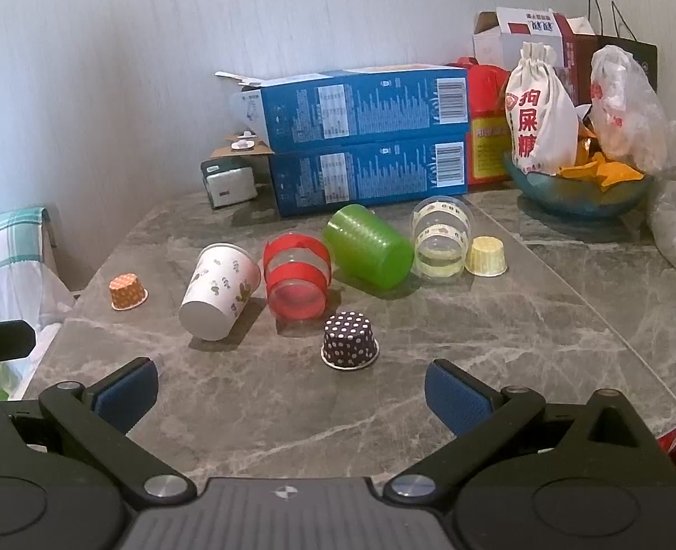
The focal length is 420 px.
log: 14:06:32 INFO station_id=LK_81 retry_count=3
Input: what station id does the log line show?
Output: LK_81
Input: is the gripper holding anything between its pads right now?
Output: No, there is nothing held between the pads.
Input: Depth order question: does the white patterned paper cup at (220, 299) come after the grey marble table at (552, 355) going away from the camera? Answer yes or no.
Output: Yes.
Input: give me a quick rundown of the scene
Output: A gripper with dark blue pads faces a grey marble-look table with several cups lying on it and a few small baking-style cups around them. Behind them are two stacked blue boxes, and a bowl on the right holds a white drawstring bag and some orange packaging.
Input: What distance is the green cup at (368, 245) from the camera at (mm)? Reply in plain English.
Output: In this image, the depth of the green cup at (368, 245) is roughly 421 mm.
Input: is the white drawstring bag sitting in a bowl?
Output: Yes, in the bowl.
